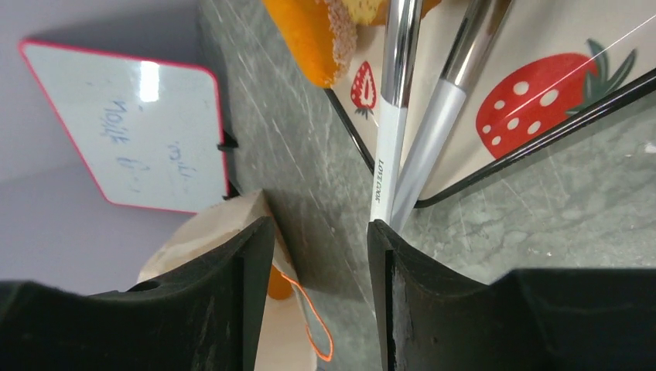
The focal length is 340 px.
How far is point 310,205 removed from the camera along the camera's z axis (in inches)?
18.46

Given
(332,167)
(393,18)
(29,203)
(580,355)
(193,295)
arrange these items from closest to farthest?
(580,355) → (193,295) → (393,18) → (332,167) → (29,203)

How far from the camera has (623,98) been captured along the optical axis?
0.128 metres

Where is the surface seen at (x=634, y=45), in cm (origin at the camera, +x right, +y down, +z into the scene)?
(11.6, -5.3, 12.8)

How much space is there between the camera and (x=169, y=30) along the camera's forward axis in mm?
599

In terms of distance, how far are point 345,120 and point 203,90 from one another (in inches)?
14.63

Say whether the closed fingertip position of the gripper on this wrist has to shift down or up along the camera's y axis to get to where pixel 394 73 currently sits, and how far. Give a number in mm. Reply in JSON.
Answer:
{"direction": "up", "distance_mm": 72}

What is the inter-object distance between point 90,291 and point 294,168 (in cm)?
63.9

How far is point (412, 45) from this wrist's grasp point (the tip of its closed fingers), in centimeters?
9.2

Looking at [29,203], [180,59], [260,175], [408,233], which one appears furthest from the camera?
[29,203]

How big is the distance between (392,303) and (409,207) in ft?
0.541

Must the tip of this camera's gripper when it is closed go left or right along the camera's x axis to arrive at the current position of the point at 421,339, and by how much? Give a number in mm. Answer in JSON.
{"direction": "right", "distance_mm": 22}

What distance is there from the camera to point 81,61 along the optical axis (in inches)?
20.64

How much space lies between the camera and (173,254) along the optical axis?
0.400 m

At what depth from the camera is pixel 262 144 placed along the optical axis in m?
0.543

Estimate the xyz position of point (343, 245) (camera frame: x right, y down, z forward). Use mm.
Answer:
(11, 78, 427)

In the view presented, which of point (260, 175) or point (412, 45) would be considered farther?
point (260, 175)

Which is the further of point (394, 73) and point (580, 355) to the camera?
point (394, 73)

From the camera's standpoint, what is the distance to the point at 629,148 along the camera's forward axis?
145mm

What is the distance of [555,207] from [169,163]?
2.293 feet

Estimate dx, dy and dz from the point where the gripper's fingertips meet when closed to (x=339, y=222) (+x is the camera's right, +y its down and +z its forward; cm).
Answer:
(1.2, 2.9, 26.4)

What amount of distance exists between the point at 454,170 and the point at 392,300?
15.5cm

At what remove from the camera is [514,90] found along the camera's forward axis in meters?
0.174

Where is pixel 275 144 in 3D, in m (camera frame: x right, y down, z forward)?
(-0.088, -0.059, 0.499)

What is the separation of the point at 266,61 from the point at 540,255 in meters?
0.362

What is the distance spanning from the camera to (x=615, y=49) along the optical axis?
0.134 meters

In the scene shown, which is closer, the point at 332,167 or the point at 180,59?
the point at 332,167
